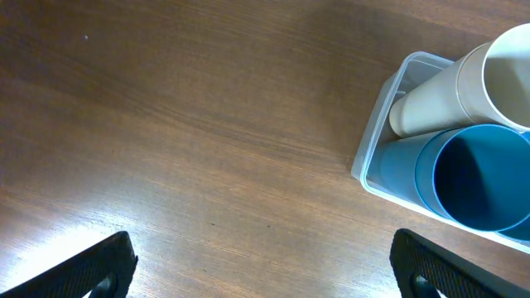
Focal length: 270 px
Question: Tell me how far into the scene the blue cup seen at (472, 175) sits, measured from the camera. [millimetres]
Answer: 286

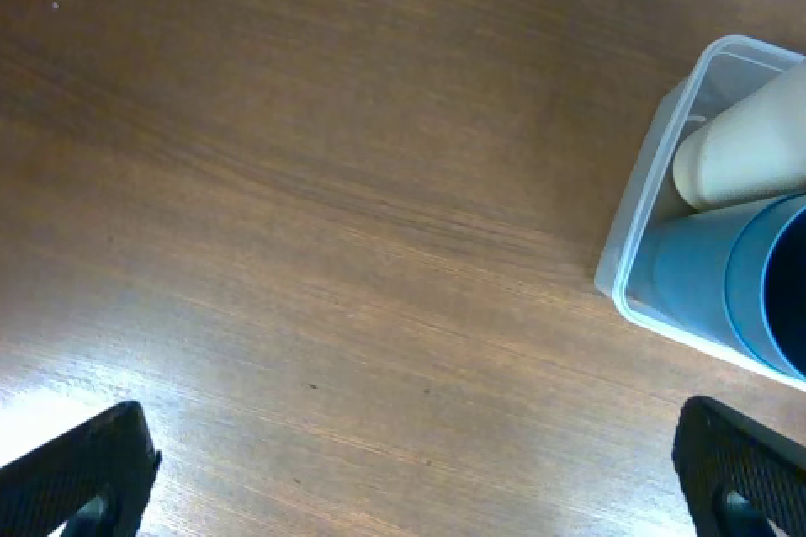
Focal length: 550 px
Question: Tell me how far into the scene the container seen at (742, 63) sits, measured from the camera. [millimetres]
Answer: 328

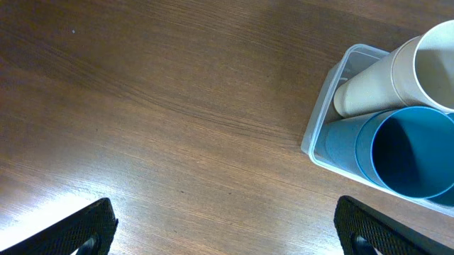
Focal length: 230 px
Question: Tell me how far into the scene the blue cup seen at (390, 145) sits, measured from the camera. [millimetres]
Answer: 315

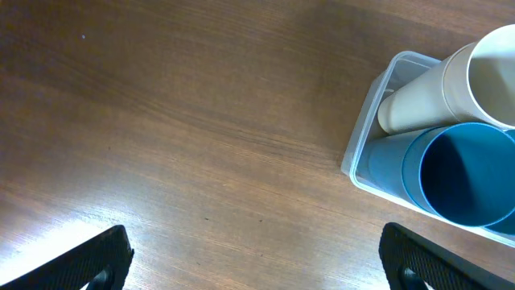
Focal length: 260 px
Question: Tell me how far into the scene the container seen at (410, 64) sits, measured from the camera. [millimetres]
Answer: 331

